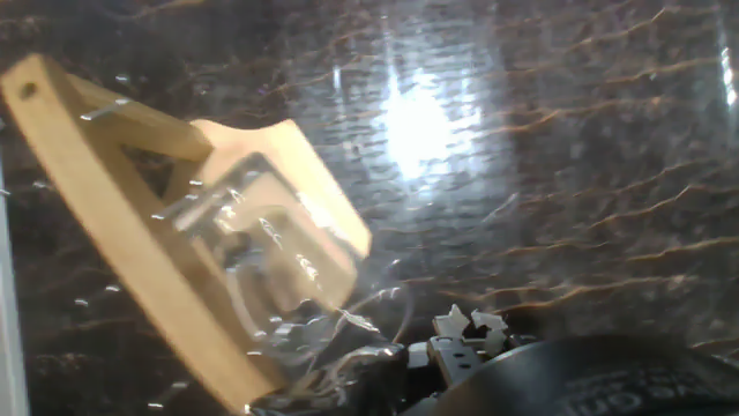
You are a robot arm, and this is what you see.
Operator: What's the distance from my viewpoint to the point at (664, 231)?
Robot: 43.5 cm
Operator: How far off is the point at (679, 242) from whoever took this picture?
Robot: 43.4 cm
Operator: How far into the scene is the point at (103, 333), counting from the camera?
Robot: 47.0 cm
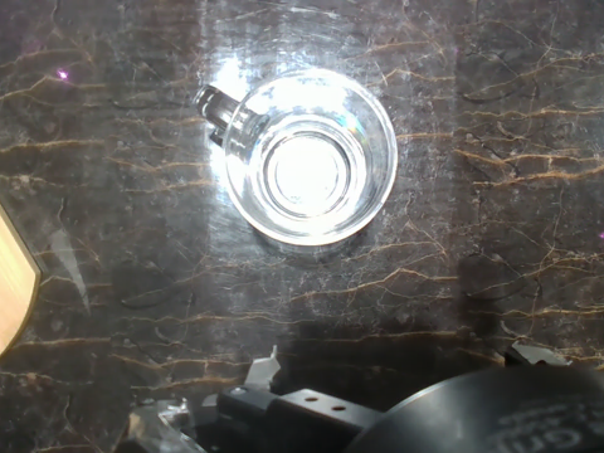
Operator: What's the distance from my viewpoint to the point at (349, 271)?
Robot: 42.5 cm
Operator: How far off is the point at (141, 78) from whoever took this picture?
Robot: 42.2 cm
Operator: How far into the scene is the point at (204, 174), counting from the camera?
Robot: 42.3 cm
